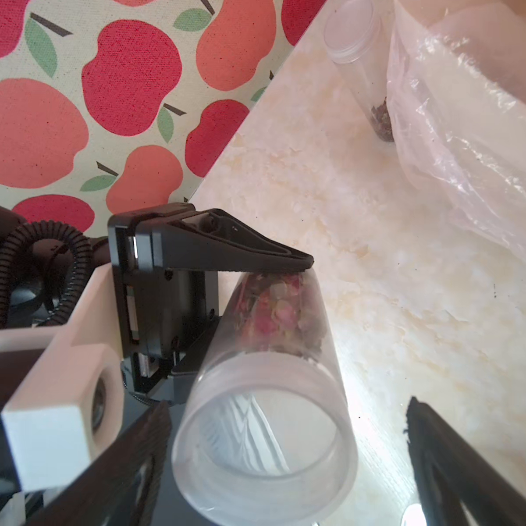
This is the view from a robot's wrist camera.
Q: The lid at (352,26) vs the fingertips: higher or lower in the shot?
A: higher
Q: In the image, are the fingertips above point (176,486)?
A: yes
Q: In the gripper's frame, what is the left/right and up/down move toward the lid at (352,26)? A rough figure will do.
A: 6 centimetres to the right; 14 centimetres up
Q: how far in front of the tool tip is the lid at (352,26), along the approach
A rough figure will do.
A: 28 centimetres
